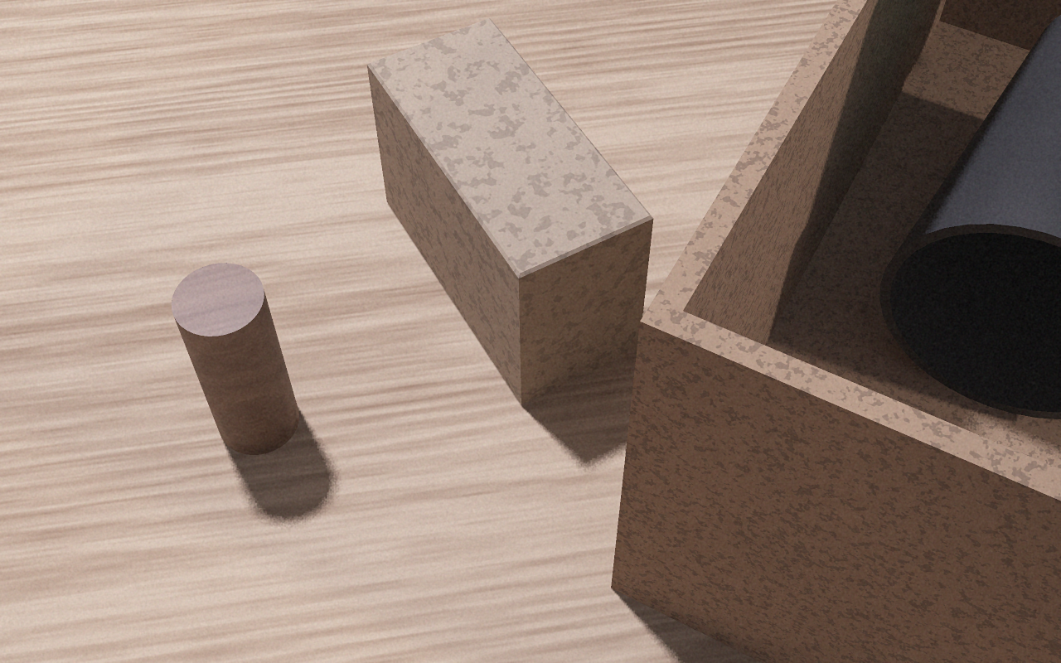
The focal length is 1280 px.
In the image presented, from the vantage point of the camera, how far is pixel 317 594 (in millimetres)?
337

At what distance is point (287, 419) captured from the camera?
35.8 centimetres

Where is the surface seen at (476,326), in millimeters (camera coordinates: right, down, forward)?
(-16, -2, 380)

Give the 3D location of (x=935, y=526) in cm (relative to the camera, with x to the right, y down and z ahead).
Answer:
(7.7, 3.7, 24.2)

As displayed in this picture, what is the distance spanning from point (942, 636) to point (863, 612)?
1.8cm

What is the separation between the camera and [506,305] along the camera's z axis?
13.47 inches

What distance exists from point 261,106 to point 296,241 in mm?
64

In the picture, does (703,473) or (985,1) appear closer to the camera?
(703,473)

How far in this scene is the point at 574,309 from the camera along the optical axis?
34.7 centimetres

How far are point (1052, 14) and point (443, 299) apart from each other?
23.4 centimetres

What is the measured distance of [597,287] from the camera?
0.344m

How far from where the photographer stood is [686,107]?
0.442 meters

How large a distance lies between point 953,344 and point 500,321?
5.24 inches

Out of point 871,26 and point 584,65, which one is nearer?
point 871,26

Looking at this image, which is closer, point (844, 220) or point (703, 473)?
point (703, 473)

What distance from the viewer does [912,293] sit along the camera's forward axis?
0.365 m

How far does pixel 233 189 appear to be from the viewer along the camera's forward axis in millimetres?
421
